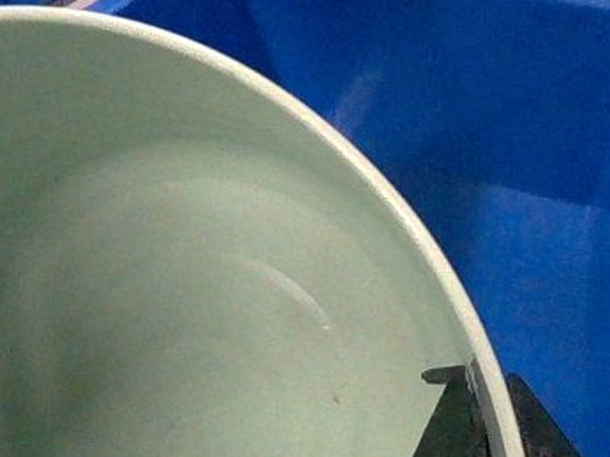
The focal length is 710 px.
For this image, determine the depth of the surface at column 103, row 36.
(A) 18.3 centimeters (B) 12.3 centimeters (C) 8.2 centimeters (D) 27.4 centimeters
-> C
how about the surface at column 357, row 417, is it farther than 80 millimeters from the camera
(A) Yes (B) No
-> A
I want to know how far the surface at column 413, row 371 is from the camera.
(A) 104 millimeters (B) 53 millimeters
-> A
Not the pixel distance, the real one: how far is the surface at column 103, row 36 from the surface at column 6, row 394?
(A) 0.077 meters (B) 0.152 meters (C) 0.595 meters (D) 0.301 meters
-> A
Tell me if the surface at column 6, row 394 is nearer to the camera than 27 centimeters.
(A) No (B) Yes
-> B
